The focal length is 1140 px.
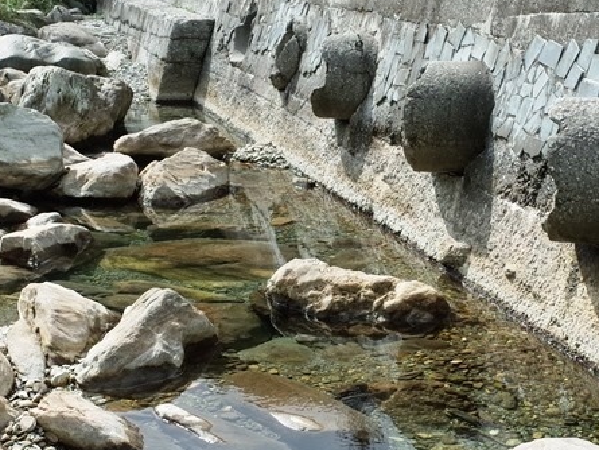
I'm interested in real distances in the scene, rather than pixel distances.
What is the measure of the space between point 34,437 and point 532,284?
218cm

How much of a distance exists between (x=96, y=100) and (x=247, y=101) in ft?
5.48

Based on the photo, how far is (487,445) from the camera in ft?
12.5

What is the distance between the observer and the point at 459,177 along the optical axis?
5714 mm

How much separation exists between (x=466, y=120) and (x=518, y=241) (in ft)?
2.46

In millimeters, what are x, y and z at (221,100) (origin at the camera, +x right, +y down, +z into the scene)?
(-698, -1120, 10298)

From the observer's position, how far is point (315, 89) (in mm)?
7160

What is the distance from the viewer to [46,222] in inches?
241

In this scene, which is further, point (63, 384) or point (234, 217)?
point (234, 217)

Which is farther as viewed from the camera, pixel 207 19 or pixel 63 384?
pixel 207 19

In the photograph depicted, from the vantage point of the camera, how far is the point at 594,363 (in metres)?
4.26

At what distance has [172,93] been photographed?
11.0m

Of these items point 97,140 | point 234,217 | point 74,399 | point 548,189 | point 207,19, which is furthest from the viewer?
point 207,19

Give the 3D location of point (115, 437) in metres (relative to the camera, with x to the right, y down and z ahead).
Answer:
(-0.59, 0.68, 3.70)

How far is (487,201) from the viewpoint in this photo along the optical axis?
212 inches

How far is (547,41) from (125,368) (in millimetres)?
2430

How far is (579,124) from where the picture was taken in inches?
163

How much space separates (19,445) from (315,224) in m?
3.30

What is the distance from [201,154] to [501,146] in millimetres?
2850

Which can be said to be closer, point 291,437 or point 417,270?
point 291,437

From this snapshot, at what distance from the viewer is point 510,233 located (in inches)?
201

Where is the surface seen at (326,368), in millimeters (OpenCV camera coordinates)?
(107, 565, 4494)

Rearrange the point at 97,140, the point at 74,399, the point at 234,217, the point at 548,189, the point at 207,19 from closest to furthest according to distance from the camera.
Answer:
the point at 74,399
the point at 548,189
the point at 234,217
the point at 97,140
the point at 207,19
